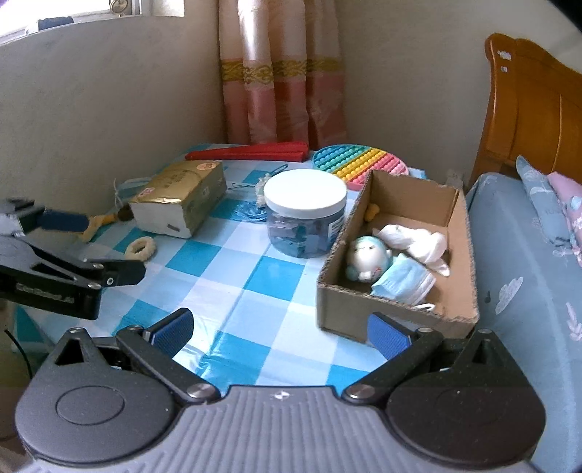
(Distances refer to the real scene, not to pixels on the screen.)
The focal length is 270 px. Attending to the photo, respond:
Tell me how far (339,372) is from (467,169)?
4.108ft

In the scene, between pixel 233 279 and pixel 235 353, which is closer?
pixel 235 353

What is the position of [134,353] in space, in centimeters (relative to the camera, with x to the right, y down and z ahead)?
(-4.4, 3.1, 6.7)

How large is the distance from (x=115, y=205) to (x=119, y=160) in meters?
0.088

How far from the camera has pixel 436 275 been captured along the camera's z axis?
0.288m

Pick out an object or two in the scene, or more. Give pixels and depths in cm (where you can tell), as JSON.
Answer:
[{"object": "white-lidded jar", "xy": [304, 215], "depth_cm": 28.7}, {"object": "red folded fan", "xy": [251, 151], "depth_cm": 55.9}, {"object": "gold tissue pack", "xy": [181, 196], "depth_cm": 33.2}, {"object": "scrunchie", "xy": [142, 248], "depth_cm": 34.6}, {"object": "plush toy", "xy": [363, 258], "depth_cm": 25.8}, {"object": "cardboard box", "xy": [363, 320]}]

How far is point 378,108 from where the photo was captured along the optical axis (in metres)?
1.021

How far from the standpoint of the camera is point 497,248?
647mm

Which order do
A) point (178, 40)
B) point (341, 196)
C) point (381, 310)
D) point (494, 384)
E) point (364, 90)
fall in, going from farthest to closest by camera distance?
point (364, 90) → point (178, 40) → point (341, 196) → point (381, 310) → point (494, 384)

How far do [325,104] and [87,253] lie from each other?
2.873ft

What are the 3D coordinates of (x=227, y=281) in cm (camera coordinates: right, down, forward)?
(-6.2, 3.6, 30.1)

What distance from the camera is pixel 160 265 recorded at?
1.057ft

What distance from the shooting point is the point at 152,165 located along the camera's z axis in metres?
0.529

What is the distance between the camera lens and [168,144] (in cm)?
56.1

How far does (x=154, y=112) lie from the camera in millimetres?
483

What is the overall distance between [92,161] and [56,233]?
0.141 metres

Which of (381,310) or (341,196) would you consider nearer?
(381,310)

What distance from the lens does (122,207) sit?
413mm
